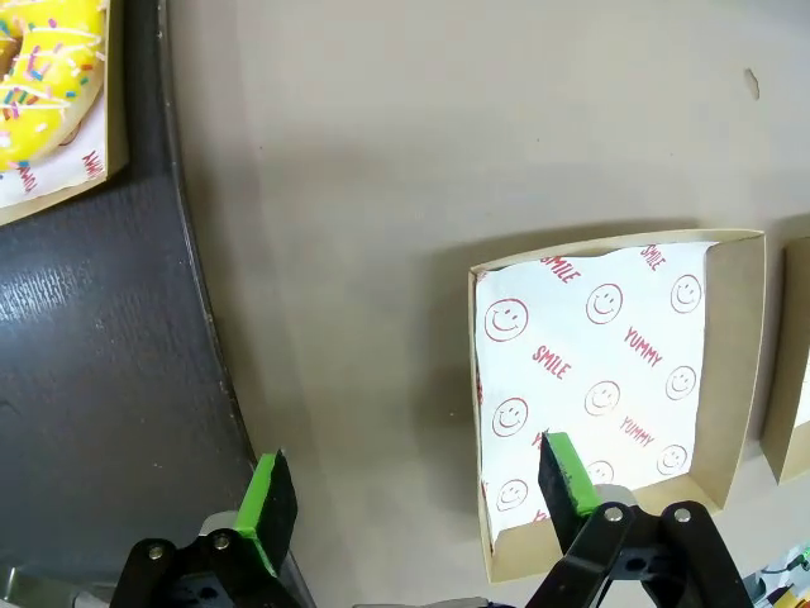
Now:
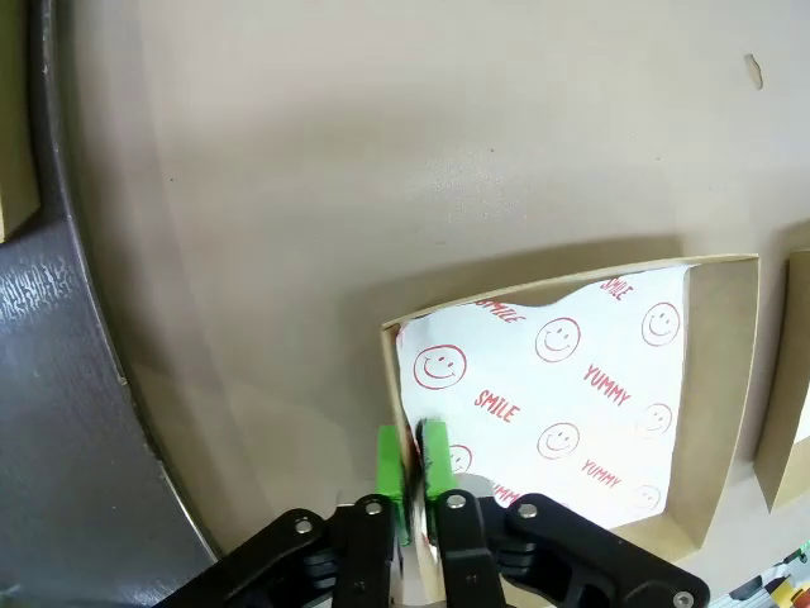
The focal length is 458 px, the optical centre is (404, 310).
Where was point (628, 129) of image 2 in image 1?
[651, 129]
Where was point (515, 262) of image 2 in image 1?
[560, 235]
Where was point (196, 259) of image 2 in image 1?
[283, 217]
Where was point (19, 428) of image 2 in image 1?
[69, 384]
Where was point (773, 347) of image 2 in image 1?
[776, 328]
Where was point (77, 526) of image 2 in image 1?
[116, 490]
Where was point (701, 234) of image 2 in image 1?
[712, 221]
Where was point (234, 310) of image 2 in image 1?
[315, 266]
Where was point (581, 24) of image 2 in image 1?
[613, 42]
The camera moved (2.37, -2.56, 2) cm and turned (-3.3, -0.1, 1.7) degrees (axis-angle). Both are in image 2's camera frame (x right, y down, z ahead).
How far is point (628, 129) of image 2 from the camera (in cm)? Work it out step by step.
Match in image 1: (651, 129)
Lens distortion: too large to triangulate
Depth by eye ≈ 13.9 cm
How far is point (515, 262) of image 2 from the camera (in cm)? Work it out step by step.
Match in image 1: (560, 235)
Lens distortion: too large to triangulate
Depth by eye ≈ 15.1 cm
